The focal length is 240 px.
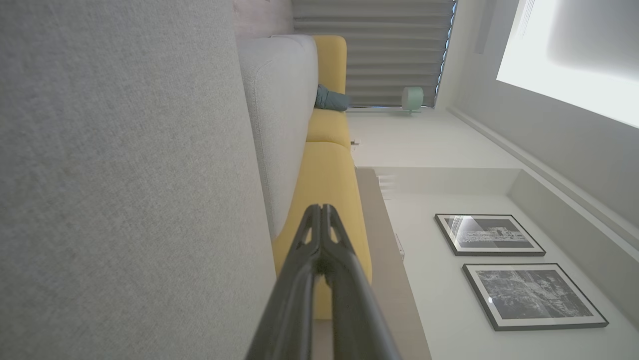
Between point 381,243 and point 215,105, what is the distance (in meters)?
1.21

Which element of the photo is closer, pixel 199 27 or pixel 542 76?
pixel 199 27

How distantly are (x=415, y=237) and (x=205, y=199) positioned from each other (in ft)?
5.70

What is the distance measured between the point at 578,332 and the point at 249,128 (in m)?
1.80

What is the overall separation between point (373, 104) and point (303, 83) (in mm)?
2731

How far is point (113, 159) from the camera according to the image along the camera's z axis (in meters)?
0.14

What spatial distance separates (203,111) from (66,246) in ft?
0.54

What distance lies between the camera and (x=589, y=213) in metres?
1.52

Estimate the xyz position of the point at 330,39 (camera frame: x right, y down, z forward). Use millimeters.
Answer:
(117, -1573, 2517)

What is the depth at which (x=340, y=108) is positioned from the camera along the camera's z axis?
7.862 feet

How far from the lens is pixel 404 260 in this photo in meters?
1.57

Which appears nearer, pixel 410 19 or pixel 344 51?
pixel 344 51

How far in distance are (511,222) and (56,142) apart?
7.867 feet

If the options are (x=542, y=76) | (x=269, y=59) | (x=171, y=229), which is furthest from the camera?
(x=542, y=76)

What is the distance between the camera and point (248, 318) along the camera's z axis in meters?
0.36

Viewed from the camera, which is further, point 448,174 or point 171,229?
point 448,174

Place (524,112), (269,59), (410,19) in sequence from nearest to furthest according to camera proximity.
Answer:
(269,59), (524,112), (410,19)

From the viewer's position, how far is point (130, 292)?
0.15m

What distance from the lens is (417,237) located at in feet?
5.73

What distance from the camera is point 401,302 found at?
3.384 feet

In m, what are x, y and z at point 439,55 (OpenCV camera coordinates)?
(1.659, -1.872, 3.326)

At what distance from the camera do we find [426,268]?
1.52 m

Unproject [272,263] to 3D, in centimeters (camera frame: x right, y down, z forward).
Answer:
(-10.7, 16.6, 55.4)
